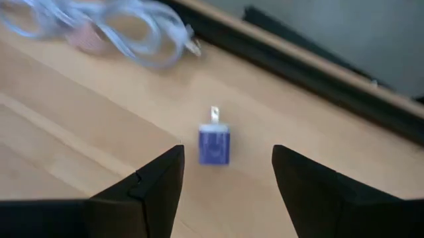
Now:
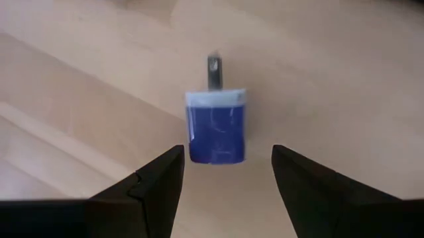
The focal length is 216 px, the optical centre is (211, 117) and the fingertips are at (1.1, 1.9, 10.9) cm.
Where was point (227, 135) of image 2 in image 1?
[220, 148]
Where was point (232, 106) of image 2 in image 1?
[224, 132]
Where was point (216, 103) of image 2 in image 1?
[215, 130]
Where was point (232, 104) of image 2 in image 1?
[224, 131]
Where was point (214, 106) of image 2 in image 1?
[215, 131]
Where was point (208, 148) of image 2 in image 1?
[209, 154]
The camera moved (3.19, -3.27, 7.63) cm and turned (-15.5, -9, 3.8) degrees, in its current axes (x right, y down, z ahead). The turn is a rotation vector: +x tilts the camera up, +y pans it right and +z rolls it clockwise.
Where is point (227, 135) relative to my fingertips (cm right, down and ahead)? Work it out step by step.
Match in image 1: (220, 148)
Lens distortion: small
Corrected for the turn = (220, 148) rotated by (15.5, 9, -3.8) degrees = (255, 87)
Shift in y = 87 - 135 = -48 px
Pixels from centre = 87 - 117 = -30 px
Depth = (focal length * move down - pixels from centre * move ahead) / shift = (216 * (-3.27) - (-30) * 7.63) / (-48) = (-706.32 - (-228.9)) / (-48) = -477.42 / (-48) = 9.9 cm
Right of the camera = (x - centre x) * depth / focal length = (227 - 211) * 9.9 / 216 = 0.7 cm
Down from the camera = (y - centre y) * depth / focal length = (135 - 117) * 9.9 / 216 = 0.8 cm
From the fingertips = (right, down, depth) - fingertips = (0.7, 0.8, 9.9) - (1.1, 1.9, 10.9) = (-0.4, -1.1, -1.0) cm
Between the fingers? maybe
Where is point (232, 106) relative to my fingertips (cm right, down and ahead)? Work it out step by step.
Match in image 1: (224, 132)
Lens distortion: small
Corrected for the turn = (224, 132) rotated by (15.5, 9, -3.8) degrees = (258, 70)
Shift in y = 70 - 106 = -36 px
Pixels from centre = 70 - 117 = -47 px
Depth = (focal length * move down - pixels from centre * move ahead) / shift = (216 * (-3.27) - (-47) * 7.63) / (-36) = (-706.32 - (-358.61)) / (-36) = -347.71 / (-36) = 9.7 cm
Right of the camera = (x - centre x) * depth / focal length = (232 - 211) * 9.7 / 216 = 0.9 cm
Down from the camera = (y - centre y) * depth / focal length = (106 - 117) * 9.7 / 216 = -0.5 cm
From the fingertips = (right, down, depth) - fingertips = (0.9, -0.5, 9.7) - (1.1, 1.9, 10.9) = (-0.2, -2.4, -1.2) cm
Between the fingers? no
